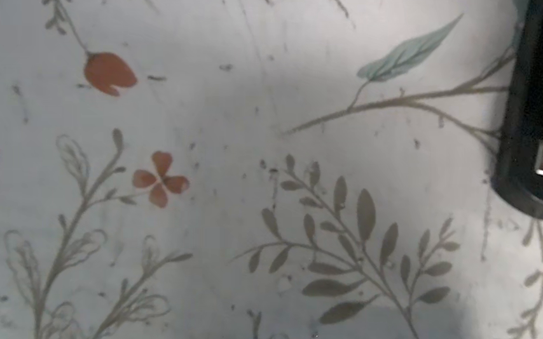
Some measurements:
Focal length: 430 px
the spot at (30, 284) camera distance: 11.3 centimeters
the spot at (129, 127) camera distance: 11.0 centimeters
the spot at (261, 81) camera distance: 10.6 centimeters
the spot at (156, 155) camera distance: 10.9 centimeters
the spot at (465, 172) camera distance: 10.0 centimeters
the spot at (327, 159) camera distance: 10.4 centimeters
